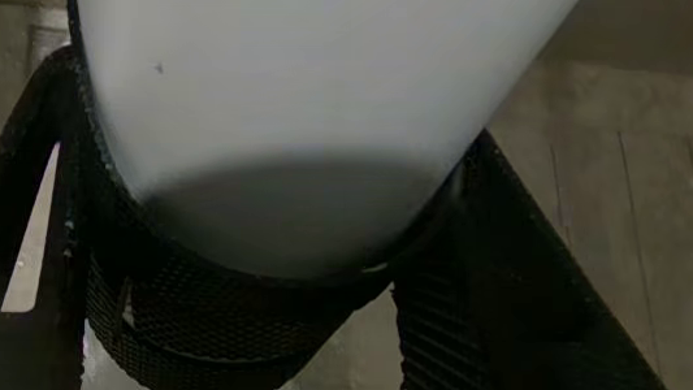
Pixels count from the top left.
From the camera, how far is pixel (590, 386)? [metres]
Estimated at 0.083 metres.
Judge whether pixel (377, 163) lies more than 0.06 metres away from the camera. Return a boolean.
True
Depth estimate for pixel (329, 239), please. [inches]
The camera is 3.4 inches from pixel (329, 239).
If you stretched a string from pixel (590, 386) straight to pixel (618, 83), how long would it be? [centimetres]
Somewhere around 97.2 centimetres.
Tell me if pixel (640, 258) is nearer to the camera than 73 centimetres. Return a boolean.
False
